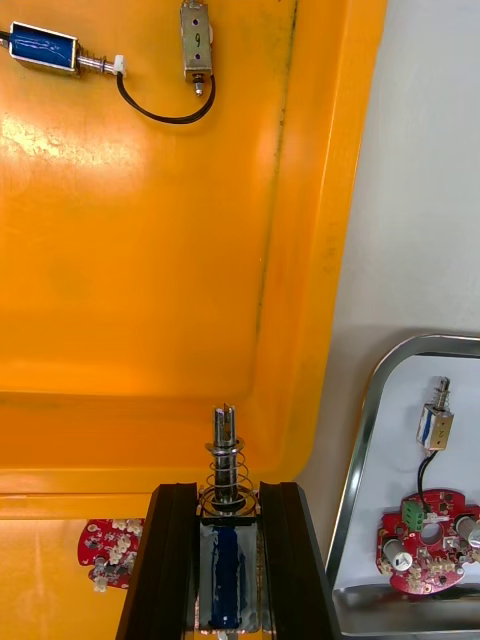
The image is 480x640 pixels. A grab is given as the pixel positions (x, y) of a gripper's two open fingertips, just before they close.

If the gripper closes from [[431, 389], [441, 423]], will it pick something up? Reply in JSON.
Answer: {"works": false, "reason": "too_narrow"}

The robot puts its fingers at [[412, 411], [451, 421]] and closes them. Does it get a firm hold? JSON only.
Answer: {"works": true}

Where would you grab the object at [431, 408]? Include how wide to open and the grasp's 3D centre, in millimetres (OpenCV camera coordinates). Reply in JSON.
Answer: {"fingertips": [[412, 405], [457, 415]], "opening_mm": 39, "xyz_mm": [148, 73, 282]}

